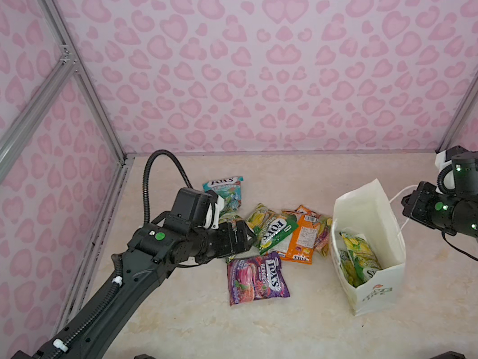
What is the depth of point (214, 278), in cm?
92.8
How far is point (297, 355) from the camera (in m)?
0.802
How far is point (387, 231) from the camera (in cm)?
74.0
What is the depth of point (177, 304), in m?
0.885
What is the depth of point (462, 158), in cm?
47.4
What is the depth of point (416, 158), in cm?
123.4
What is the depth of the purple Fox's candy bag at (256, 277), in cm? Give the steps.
Actual span: about 11.8 cm
Opposite edges: (253, 255), (259, 299)
Apparent span = sqrt((259 - 253)^2 + (299 - 255)^2) = 44 px
Focal length: about 340 px
Distance = focal length * actual span / apparent span = 340 * 11.8 / 44 = 91.2 cm
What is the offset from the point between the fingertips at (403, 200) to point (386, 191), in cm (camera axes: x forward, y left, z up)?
6.2, 1.1, 1.5
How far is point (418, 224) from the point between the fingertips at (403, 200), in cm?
8.5
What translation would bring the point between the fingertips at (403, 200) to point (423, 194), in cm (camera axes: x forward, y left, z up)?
-10.5, 0.9, 1.5
